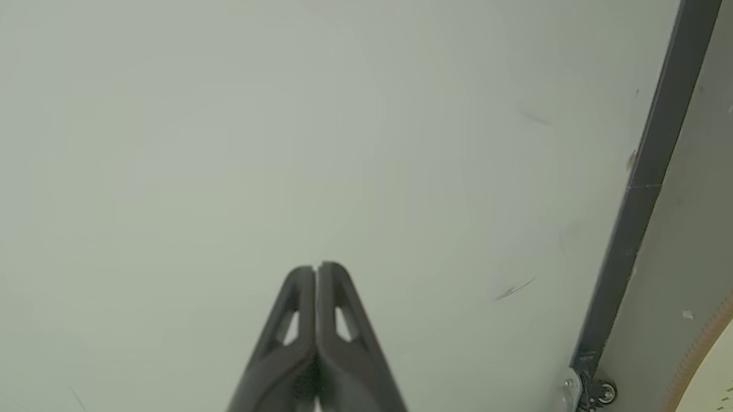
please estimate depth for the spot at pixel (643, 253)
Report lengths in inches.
29.2 in.
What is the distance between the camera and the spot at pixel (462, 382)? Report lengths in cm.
82.9 cm.
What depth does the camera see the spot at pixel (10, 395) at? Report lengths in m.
0.660 m.
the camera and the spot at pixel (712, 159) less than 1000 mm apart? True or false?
True.
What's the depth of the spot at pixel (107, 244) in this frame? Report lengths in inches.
22.8 in.
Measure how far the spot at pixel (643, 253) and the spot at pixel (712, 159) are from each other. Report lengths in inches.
6.5 in.
